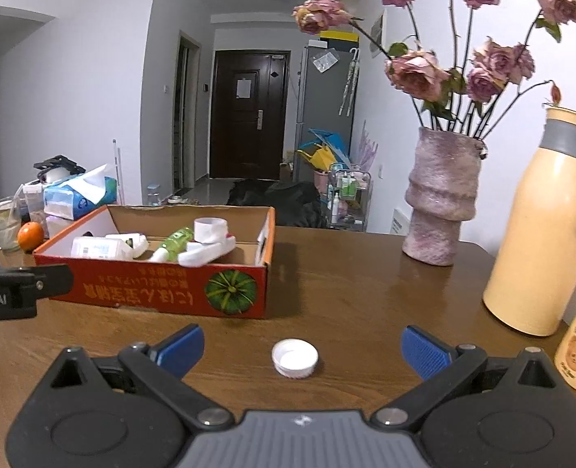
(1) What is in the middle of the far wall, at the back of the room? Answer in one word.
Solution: door
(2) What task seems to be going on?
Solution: reaching for a small white round object
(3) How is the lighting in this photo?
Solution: bright and even
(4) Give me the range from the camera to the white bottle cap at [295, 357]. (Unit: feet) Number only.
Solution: 0.9
